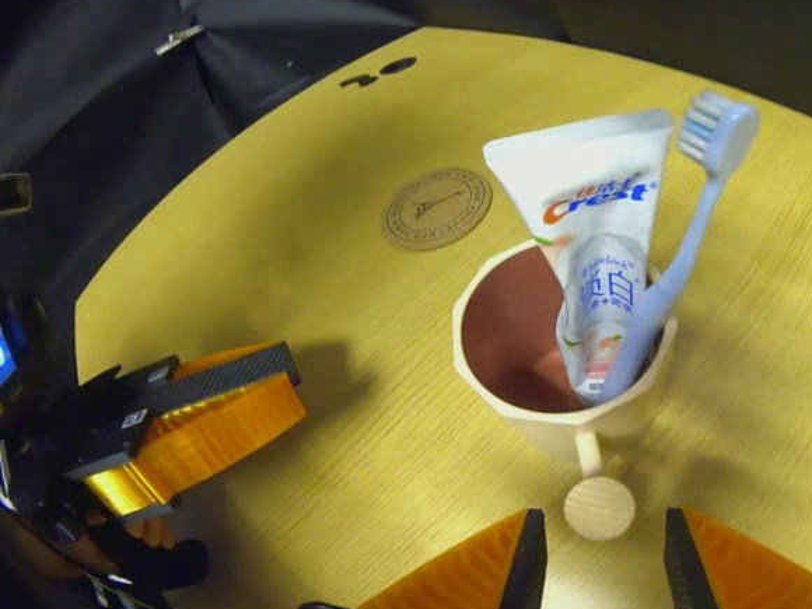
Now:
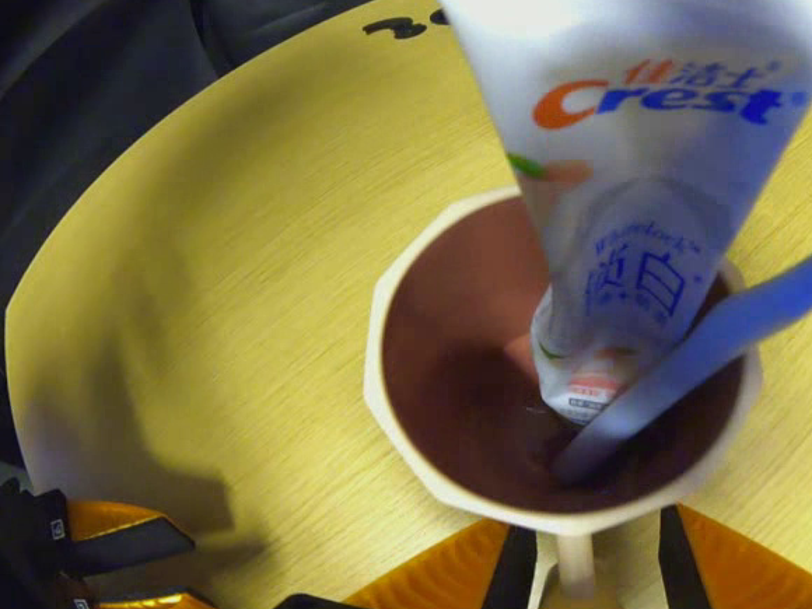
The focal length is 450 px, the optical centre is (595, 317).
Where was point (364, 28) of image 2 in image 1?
[339, 84]
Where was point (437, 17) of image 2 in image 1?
[384, 72]
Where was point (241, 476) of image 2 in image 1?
[261, 294]
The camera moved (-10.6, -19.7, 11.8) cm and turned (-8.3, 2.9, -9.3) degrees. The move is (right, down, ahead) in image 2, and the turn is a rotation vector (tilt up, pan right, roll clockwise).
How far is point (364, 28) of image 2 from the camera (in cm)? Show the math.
Match in image 1: (339, 84)
Lens distortion: too large to triangulate
Estimated depth ≈ 28.8 cm
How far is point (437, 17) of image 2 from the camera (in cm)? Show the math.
Match in image 1: (384, 72)
Lens distortion: too large to triangulate
Estimated depth ≈ 29.3 cm
